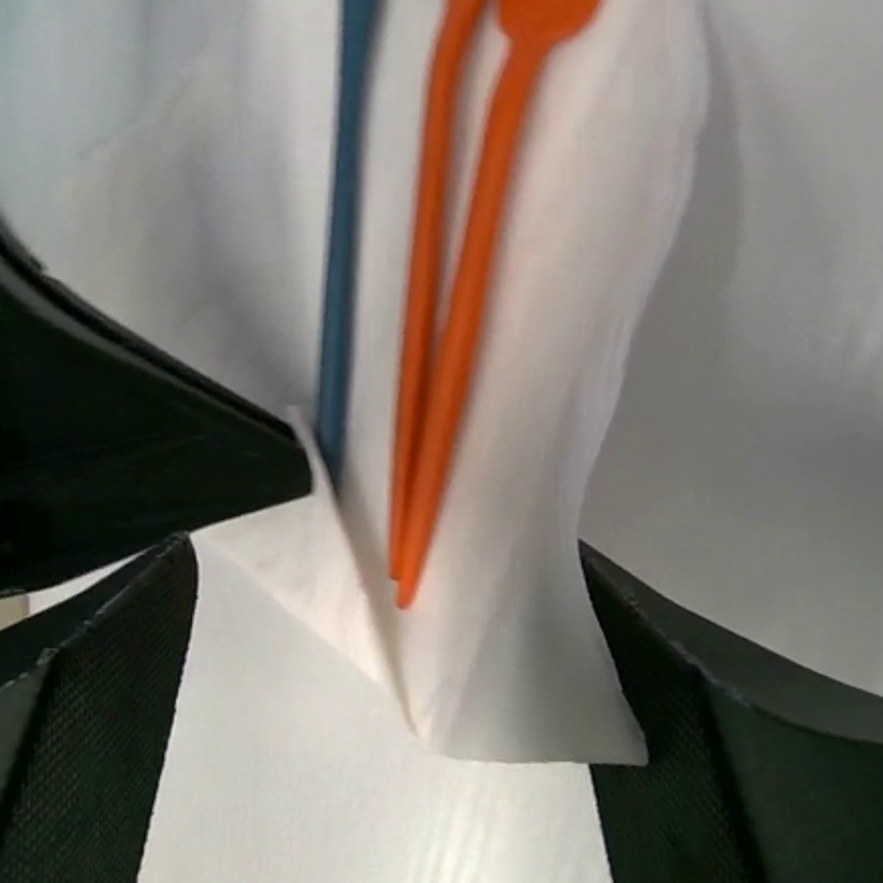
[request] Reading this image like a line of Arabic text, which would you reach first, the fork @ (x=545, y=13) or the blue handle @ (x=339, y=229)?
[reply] the fork
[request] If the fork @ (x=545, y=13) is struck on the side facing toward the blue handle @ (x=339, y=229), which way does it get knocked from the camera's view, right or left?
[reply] right
